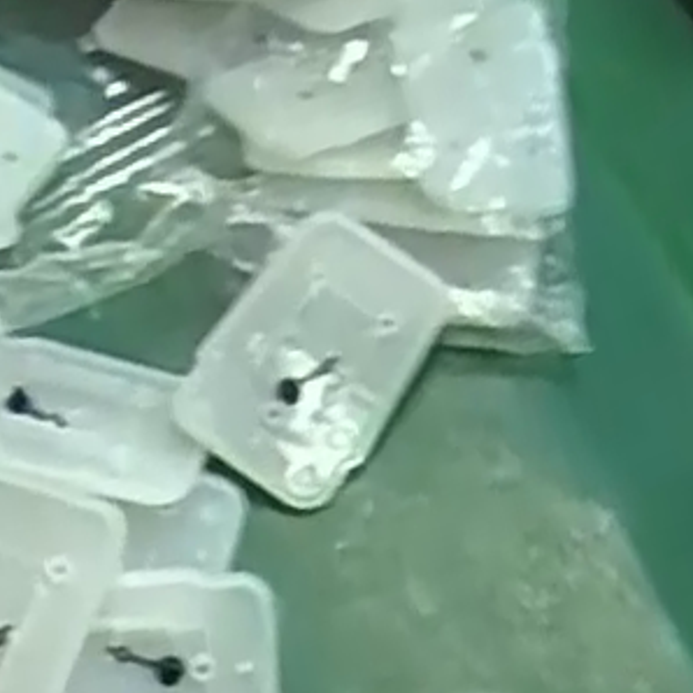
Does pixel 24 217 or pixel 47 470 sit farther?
pixel 24 217

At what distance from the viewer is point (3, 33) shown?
1.389ft

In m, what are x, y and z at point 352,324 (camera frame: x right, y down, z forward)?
(0.001, -0.005, 0.364)

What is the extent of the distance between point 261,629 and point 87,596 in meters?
0.039

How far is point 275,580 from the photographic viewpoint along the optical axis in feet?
1.111

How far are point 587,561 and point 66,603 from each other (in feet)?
0.389

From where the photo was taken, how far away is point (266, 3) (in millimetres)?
397

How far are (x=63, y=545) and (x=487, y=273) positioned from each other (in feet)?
0.405

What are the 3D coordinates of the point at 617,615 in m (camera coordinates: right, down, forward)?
(0.061, 0.061, 0.343)

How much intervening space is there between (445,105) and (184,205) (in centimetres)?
6.9

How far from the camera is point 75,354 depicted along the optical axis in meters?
0.368

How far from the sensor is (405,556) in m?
0.349

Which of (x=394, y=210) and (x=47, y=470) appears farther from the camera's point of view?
(x=394, y=210)

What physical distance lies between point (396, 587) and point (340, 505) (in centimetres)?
2.3

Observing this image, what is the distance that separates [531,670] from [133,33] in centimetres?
20.5

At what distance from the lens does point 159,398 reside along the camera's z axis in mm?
362

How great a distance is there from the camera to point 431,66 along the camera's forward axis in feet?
1.207

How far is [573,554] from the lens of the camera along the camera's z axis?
0.349m

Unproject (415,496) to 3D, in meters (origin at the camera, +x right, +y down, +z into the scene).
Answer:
(0.016, 0.035, 0.355)

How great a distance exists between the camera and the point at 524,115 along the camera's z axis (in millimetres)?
380

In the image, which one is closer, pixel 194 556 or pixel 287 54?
pixel 194 556
